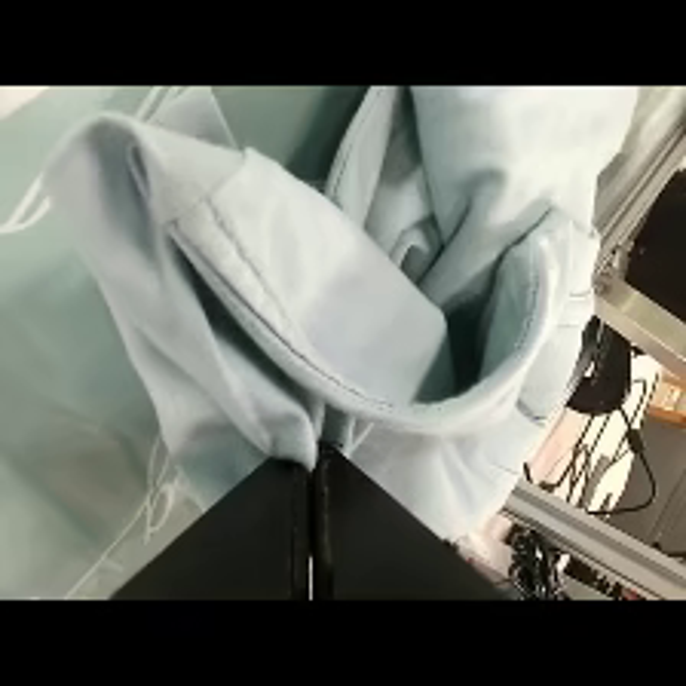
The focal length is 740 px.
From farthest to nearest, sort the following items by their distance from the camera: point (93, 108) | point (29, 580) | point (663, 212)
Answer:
1. point (663, 212)
2. point (29, 580)
3. point (93, 108)

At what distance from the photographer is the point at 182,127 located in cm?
19.1

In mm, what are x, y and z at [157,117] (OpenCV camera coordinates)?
(-40, -59, 184)

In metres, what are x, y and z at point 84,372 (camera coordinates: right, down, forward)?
(-0.064, 0.005, 0.200)

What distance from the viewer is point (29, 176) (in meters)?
0.163

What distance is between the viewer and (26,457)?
0.645 feet

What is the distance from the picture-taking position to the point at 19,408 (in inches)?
7.40

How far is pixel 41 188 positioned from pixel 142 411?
8.2 cm

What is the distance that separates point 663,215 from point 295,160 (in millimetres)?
415

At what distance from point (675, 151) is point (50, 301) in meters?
0.563

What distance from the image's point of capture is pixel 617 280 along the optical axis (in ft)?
1.772

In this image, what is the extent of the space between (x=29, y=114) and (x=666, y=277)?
497 millimetres

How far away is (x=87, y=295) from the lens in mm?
190

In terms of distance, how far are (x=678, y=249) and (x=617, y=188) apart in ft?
0.211

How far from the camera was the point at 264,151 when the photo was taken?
21.9cm

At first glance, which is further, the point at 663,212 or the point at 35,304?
the point at 663,212

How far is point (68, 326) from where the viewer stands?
0.622ft

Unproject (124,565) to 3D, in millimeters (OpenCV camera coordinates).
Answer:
(-66, 72, 250)

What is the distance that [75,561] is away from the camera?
230mm

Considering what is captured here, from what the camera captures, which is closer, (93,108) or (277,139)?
(93,108)

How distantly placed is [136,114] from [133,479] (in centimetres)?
11.5

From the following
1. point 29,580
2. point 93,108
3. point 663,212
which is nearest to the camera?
point 93,108

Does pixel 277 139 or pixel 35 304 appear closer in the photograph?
pixel 35 304
